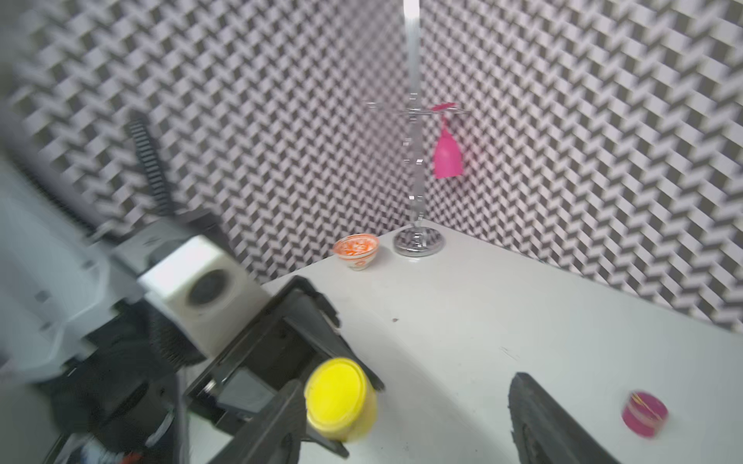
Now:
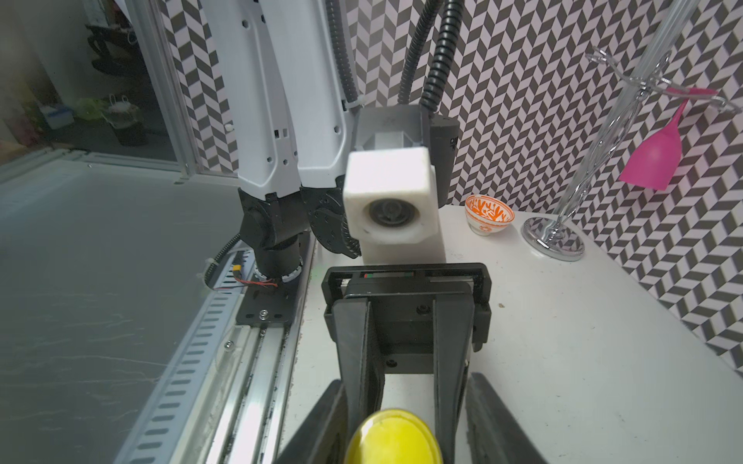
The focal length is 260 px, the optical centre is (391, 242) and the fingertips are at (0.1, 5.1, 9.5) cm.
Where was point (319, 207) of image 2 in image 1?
[115, 343]
